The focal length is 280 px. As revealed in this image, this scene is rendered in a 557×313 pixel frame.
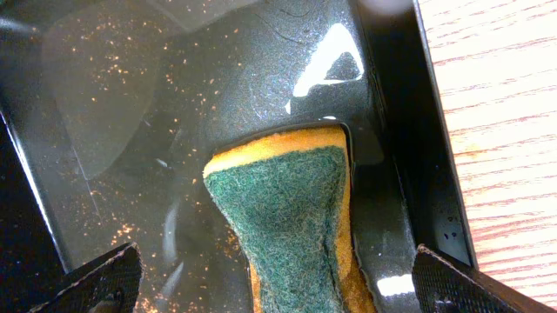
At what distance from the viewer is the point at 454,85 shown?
0.365ft

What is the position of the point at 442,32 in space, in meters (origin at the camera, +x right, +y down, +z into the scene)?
(0.065, -0.048, 0.109)

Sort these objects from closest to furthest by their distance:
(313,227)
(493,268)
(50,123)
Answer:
(313,227)
(493,268)
(50,123)

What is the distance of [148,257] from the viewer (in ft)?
0.47

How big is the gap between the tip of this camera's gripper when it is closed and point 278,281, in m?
0.01

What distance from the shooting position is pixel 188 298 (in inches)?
5.62

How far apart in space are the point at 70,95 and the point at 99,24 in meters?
0.04

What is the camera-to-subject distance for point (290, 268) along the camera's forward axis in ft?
0.33

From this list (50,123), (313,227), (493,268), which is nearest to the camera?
(313,227)

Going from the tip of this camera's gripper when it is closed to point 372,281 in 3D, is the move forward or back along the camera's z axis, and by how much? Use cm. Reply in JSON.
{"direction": "forward", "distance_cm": 3.1}

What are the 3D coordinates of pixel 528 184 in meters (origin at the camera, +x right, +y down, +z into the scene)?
(0.101, 0.012, 0.112)

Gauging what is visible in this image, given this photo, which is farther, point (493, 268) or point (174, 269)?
point (174, 269)

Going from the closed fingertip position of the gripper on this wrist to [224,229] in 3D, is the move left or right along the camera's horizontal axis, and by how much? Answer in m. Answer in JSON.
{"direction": "left", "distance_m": 0.024}

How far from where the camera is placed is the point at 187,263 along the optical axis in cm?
14.0

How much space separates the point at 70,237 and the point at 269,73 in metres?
0.13

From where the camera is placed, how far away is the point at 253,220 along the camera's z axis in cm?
10.1

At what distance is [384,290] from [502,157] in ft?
0.24

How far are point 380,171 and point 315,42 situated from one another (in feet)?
0.20

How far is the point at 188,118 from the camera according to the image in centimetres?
12.8

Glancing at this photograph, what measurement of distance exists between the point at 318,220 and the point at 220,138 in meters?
0.06

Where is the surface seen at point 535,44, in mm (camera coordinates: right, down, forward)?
(97, -42, 105)

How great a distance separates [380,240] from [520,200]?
57 mm

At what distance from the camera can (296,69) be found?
11.8 centimetres

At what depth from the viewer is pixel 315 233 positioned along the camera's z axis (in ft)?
0.32

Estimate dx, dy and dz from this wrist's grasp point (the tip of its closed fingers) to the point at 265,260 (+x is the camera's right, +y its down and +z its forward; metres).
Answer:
(-0.003, 0.003, 0.008)

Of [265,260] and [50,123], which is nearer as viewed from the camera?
[265,260]

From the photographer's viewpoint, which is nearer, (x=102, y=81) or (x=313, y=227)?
(x=313, y=227)
